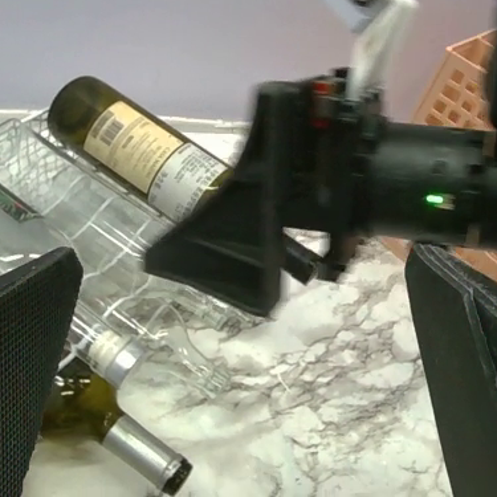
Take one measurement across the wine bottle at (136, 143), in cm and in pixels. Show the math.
Physical size ≈ 6.7 cm
Edges: (114, 177), (155, 117)
Size in the image = sqrt((155 - 114)^2 + (177 - 117)^2) = 73 px
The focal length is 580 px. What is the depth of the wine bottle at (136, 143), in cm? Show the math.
Depth = focal length * physical size / size in the image = 580 * 6.7 / 73 = 53.2 cm
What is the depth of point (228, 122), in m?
0.883
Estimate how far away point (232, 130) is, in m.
0.873
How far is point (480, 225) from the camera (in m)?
0.245
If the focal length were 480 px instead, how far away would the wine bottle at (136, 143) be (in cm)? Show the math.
Depth = focal length * physical size / size in the image = 480 * 6.7 / 73 = 44.1 cm
